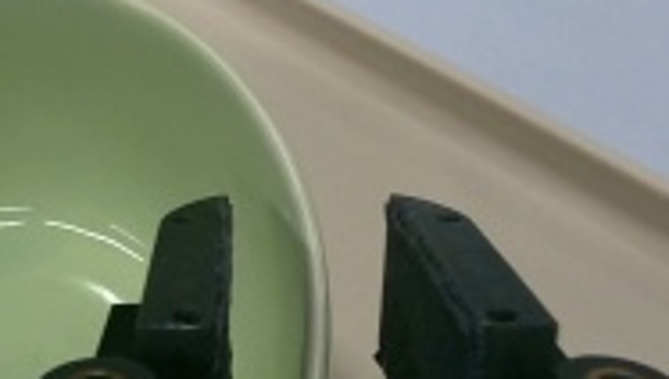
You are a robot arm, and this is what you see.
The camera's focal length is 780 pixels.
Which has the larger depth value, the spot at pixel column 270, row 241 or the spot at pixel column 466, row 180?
The spot at pixel column 466, row 180.
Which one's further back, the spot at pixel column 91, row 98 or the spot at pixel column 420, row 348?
The spot at pixel column 91, row 98.
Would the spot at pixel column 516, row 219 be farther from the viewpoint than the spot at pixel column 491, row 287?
Yes.
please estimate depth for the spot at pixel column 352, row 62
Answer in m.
0.186 m.
